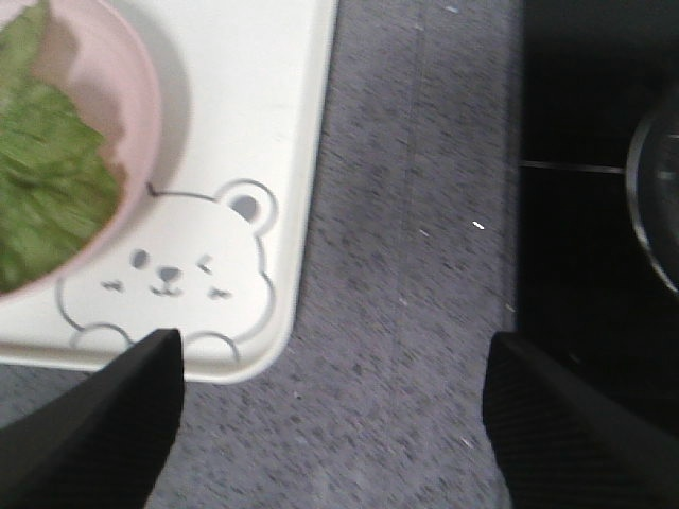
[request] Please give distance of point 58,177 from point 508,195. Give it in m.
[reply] 0.245
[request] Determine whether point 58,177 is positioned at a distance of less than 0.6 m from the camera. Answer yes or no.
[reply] yes
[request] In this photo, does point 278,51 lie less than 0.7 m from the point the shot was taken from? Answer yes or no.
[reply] yes
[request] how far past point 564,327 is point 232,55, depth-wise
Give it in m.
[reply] 0.054
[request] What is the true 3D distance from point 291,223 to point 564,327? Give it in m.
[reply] 0.154
